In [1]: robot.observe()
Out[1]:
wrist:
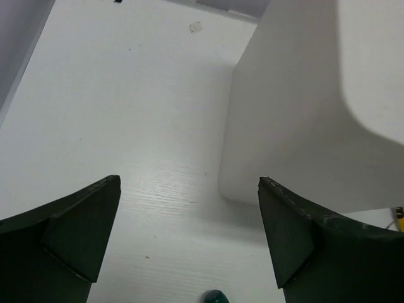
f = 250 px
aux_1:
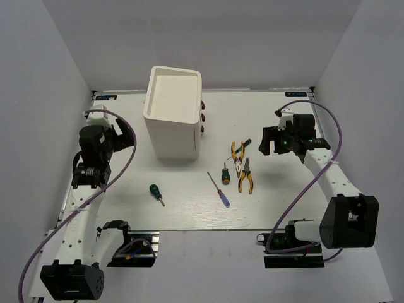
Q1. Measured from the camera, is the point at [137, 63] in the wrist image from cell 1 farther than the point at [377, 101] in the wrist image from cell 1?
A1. Yep

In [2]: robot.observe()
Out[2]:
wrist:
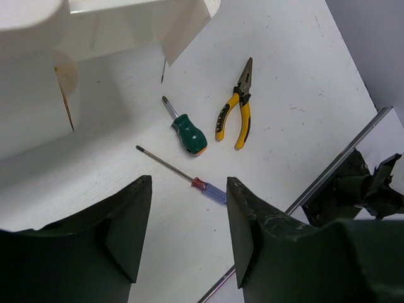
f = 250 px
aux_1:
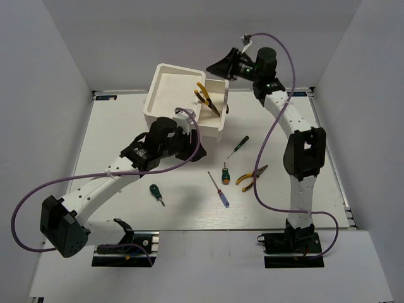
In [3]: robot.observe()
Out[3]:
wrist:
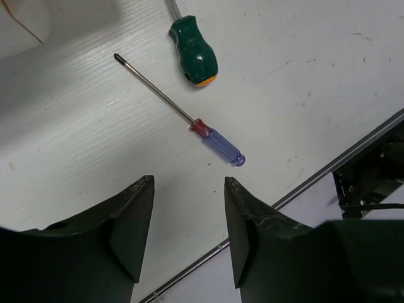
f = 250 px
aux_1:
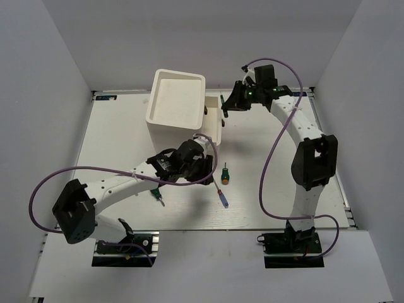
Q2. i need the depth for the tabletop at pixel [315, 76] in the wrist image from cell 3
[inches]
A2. 12.2 inches

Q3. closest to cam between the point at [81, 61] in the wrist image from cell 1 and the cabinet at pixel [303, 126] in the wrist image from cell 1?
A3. The cabinet at pixel [303, 126] in the wrist image from cell 1

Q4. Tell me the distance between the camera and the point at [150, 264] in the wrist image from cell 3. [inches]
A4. 11.1 inches

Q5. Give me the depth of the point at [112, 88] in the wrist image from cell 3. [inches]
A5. 9.0 inches

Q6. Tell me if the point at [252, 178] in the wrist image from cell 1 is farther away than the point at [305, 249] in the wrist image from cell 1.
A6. Yep

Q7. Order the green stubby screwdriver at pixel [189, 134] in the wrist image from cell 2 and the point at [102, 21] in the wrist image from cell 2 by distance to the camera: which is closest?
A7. The point at [102, 21] in the wrist image from cell 2

